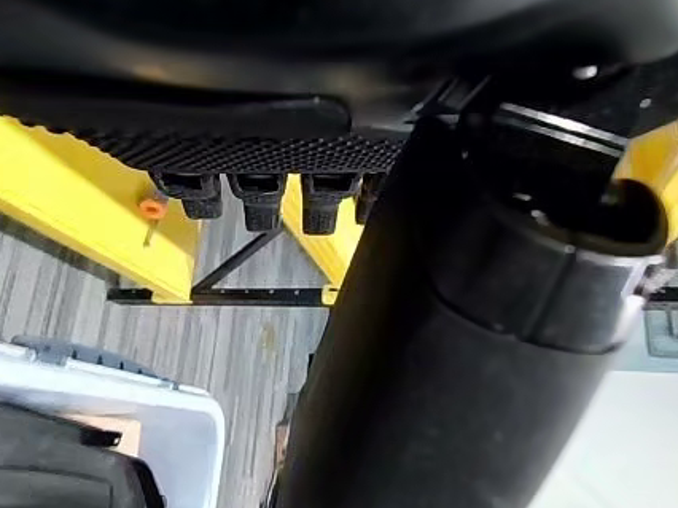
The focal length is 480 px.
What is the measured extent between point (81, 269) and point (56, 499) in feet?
2.051

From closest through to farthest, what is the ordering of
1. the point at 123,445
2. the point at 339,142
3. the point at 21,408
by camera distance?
the point at 339,142
the point at 21,408
the point at 123,445

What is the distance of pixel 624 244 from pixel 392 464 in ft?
0.116

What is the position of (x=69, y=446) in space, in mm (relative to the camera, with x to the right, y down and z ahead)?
(-232, 166, 399)

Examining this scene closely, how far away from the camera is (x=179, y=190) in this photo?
0.124 m

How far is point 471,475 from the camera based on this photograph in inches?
2.29

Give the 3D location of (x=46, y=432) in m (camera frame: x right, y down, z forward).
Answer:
(-0.238, 0.146, 0.378)

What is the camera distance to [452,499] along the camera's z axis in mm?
60

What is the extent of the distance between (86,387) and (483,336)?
41.7 centimetres

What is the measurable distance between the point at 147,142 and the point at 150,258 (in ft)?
2.656

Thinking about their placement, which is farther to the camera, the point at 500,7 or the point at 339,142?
the point at 339,142

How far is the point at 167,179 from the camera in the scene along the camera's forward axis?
115 mm

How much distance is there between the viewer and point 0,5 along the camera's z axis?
4.5cm

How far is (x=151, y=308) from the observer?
3.695 ft

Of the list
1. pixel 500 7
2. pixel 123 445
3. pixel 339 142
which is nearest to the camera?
pixel 500 7

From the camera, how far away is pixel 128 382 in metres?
0.430

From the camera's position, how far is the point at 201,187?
127mm

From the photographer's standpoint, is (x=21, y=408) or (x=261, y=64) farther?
(x=21, y=408)

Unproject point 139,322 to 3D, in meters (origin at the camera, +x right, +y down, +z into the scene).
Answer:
(-0.458, 0.159, 1.078)

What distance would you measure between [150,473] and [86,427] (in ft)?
0.377

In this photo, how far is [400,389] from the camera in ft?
0.180

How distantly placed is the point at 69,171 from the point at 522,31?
0.732m
